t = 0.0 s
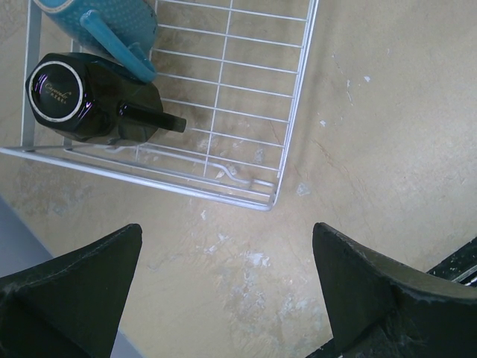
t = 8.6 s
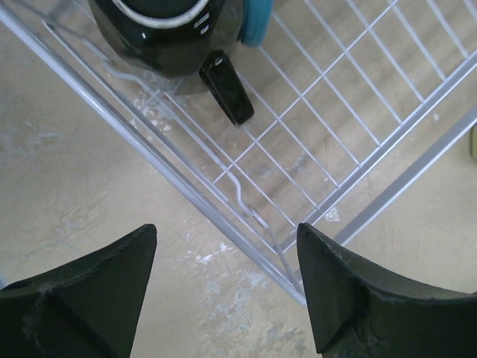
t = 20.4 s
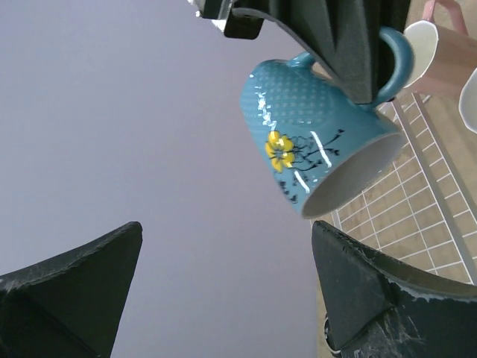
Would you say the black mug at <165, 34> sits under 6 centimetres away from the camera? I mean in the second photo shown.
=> nope
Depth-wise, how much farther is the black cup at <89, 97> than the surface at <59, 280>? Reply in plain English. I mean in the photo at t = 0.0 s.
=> Behind the surface at <59, 280>, at a greater camera distance, sits the black cup at <89, 97>, by 14.4 centimetres.
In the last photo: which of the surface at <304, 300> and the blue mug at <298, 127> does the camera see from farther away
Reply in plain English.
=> For the surface at <304, 300> versus the blue mug at <298, 127>, the deeper object is the surface at <304, 300>.
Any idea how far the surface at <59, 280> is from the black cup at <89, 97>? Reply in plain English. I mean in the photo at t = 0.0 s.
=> The segment joining the surface at <59, 280> and the black cup at <89, 97> has a length of 18.5 centimetres.
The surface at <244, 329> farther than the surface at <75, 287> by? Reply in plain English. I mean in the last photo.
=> The additional distance from the camera to the surface at <244, 329>, beyond the surface at <75, 287>, is 58.9 centimetres.
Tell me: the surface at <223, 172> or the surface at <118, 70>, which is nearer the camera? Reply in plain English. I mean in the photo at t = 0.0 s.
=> Of the two, the surface at <223, 172> and the surface at <118, 70>, the one nearest the camera is the surface at <118, 70>.
